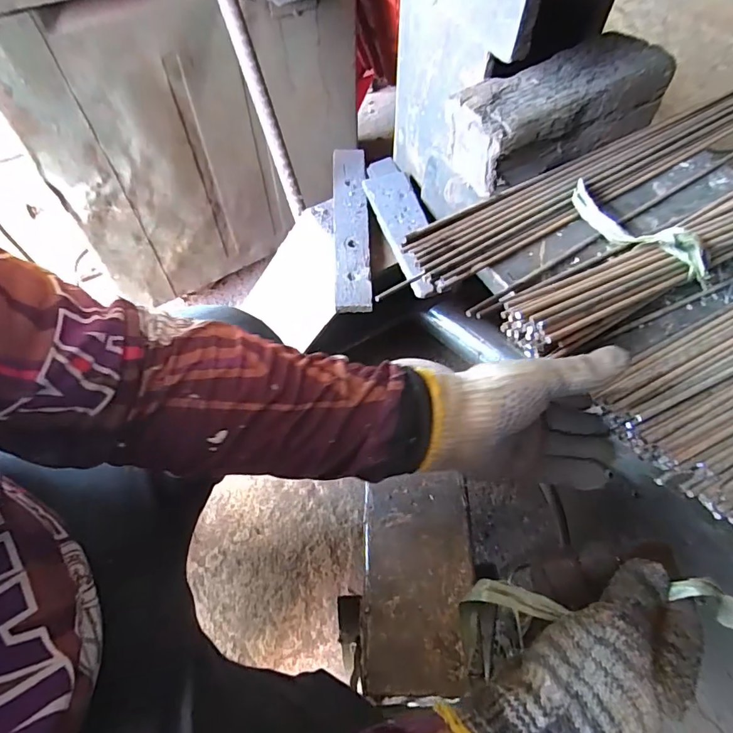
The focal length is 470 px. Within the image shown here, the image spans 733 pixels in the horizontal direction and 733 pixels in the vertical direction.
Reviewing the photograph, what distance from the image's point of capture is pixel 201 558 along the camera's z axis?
698 mm

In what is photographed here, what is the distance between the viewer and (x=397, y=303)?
82.6 cm

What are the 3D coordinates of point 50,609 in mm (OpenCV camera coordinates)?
(-184, 141, 276)

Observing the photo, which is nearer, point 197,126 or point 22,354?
point 22,354

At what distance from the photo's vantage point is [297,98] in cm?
78.3

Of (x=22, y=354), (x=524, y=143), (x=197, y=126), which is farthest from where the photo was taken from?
(x=197, y=126)

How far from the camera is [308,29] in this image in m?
0.66

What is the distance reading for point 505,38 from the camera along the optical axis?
33.6 cm

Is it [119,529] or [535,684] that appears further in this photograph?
[119,529]

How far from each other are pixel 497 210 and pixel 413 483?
10.73 inches

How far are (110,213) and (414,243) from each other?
48.8cm

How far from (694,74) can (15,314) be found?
5.778 feet

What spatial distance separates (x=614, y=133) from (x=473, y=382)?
1.234ft

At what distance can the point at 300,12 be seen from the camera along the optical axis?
636mm

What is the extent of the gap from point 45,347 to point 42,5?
0.47 m

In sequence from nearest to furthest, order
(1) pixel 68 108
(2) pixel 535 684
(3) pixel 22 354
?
(3) pixel 22 354 < (2) pixel 535 684 < (1) pixel 68 108

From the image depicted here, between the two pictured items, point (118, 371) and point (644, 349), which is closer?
point (118, 371)

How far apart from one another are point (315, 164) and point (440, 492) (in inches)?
27.36

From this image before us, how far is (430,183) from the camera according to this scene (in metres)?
0.63

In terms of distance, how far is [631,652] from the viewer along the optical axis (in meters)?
0.25

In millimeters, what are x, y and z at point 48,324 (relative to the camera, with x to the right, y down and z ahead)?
(-151, -20, 224)

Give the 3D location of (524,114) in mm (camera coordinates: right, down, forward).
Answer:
(147, -234, 440)

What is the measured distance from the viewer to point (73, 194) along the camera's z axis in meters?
0.64
